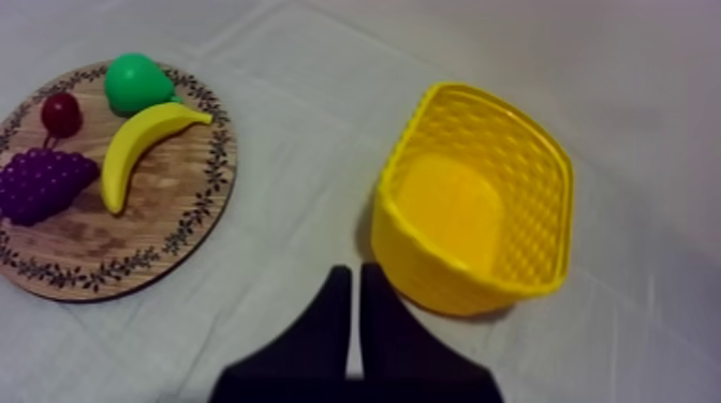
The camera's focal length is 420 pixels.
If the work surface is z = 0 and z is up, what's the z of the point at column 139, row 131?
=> 3.6 centimetres
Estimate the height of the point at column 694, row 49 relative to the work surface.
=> 25.1 centimetres
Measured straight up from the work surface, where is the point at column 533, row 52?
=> 9.5 centimetres
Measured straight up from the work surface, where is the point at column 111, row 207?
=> 1.9 centimetres
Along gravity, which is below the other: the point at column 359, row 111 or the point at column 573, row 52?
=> The point at column 359, row 111
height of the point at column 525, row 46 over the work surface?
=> 9.6 centimetres
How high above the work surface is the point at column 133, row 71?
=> 5.5 centimetres
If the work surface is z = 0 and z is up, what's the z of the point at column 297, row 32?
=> 0.0 centimetres
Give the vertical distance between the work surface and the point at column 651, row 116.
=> 12.4 centimetres
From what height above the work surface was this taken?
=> 35.4 centimetres
